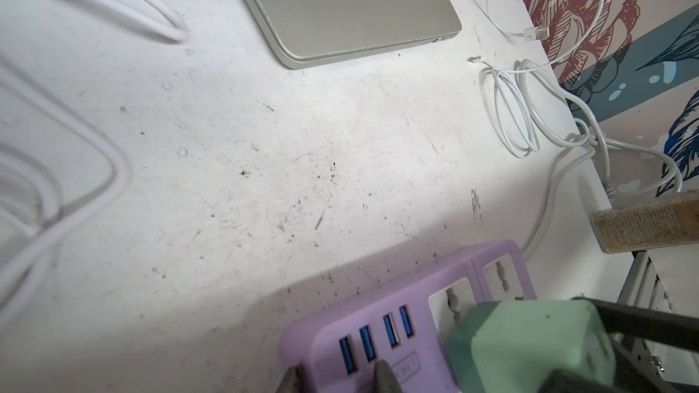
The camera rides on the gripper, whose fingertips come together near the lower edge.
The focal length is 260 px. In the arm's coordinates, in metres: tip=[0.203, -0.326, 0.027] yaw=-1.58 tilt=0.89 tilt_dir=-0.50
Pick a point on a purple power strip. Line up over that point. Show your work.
Purple power strip: pixel (380, 324)
Going straight down, the gripper lands at: (333, 375)
Offset right in the image ≈ 0.018 m
Offset up in the image ≈ 0.015 m
Image right, in the arm's axes = (cos(yaw), sin(yaw)) = (cos(-1.58), sin(-1.58)) = (-0.009, -1.000)
Image up, in the arm's axes = (-sin(yaw), cos(yaw)) = (1.000, -0.009)
Move = offset right * image right + offset up * image up = 0.018 * (-0.009, -1.000) + 0.015 * (1.000, -0.009) = (0.015, -0.018) m
New position = tip + move = (0.203, -0.326) + (0.015, -0.018) = (0.218, -0.344) m
Length of the move = sqrt(0.015^2 + (-0.018)^2) = 0.023 m
Lined up already (within 0.02 m)? 0.023 >= 0.02, so no
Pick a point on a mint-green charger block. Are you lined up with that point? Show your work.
Mint-green charger block: pixel (515, 341)
Going straight down, the gripper lands at: (333, 375)
Offset right in the image ≈ 0.059 m
Offset up in the image ≈ 0.011 m
Image right, in the arm's axes = (cos(yaw), sin(yaw)) = (cos(-1.58), sin(-1.58)) = (-0.009, -1.000)
Image up, in the arm's axes = (-sin(yaw), cos(yaw)) = (1.000, -0.009)
Move = offset right * image right + offset up * image up = 0.059 * (-0.009, -1.000) + 0.011 * (1.000, -0.009) = (0.010, -0.059) m
New position = tip + move = (0.203, -0.326) + (0.010, -0.059) = (0.213, -0.385) m
Length of the move = sqrt(0.010^2 + (-0.059)^2) = 0.060 m
Lined up (within 0.02 m)? 0.060 >= 0.02, so no
